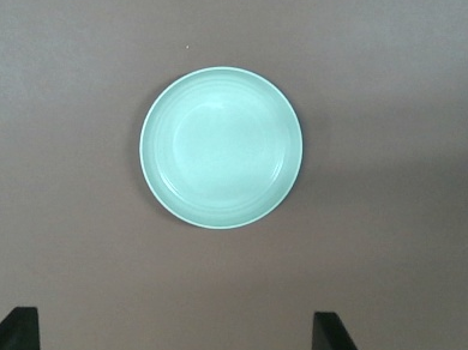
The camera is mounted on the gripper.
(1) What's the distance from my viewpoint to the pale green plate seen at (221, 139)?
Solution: It's 53.1 centimeters away.
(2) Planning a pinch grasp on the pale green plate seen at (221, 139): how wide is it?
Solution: 17.9 centimeters wide.
